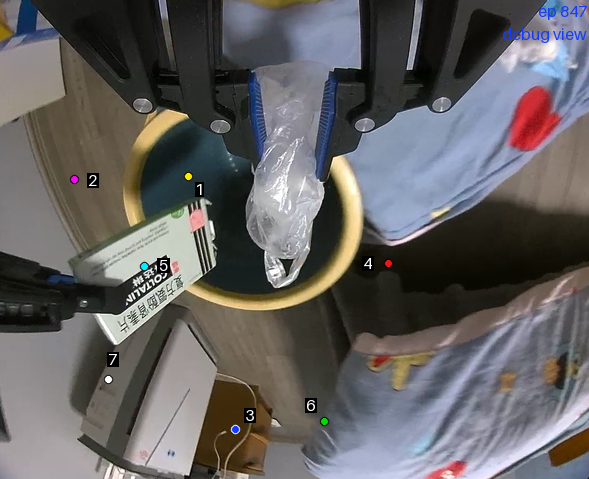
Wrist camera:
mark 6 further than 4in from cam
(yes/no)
yes
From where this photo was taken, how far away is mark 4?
23.4in
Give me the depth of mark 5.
6.5in
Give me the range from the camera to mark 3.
37.5in
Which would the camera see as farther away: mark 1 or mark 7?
mark 7
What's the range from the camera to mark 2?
20.9in
